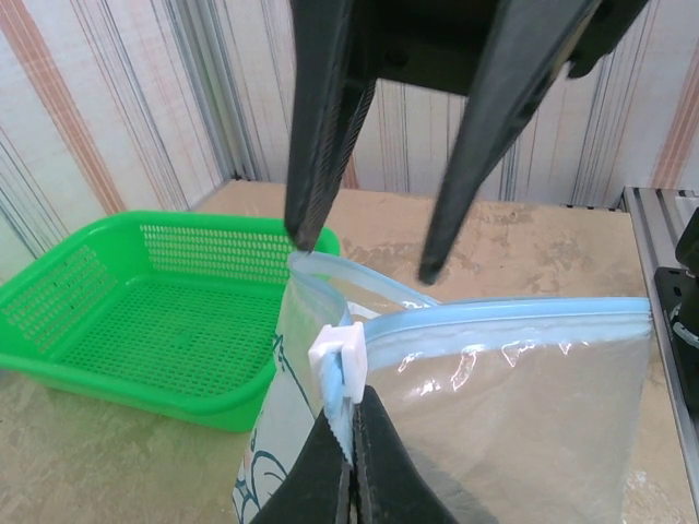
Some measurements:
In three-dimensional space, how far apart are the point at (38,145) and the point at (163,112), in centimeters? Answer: About 22.8 centimeters
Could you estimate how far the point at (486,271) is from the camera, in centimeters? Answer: About 55.4 centimeters
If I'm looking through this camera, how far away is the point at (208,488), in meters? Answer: About 0.371 meters
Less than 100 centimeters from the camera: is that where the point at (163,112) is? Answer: Yes
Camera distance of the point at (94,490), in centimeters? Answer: About 38.2 centimeters
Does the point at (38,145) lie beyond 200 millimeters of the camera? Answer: Yes
